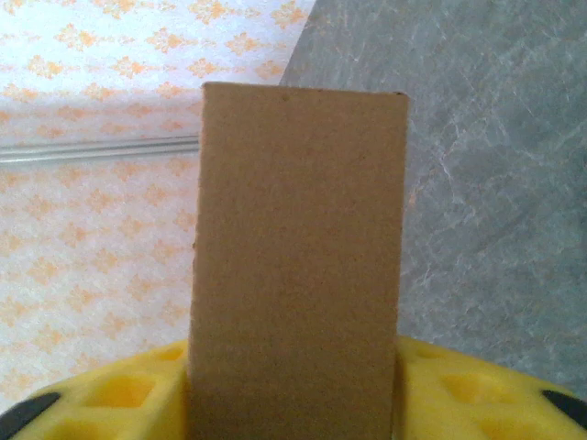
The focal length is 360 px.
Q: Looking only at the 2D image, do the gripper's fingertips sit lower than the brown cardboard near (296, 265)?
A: Yes.
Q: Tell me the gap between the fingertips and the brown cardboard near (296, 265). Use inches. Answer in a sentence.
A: Measured at the fingertips, my distance to the brown cardboard near (296, 265) is 1.3 inches.
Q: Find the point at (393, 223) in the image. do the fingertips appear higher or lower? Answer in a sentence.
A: In the image, the fingertips appear lower than the point at (393, 223).
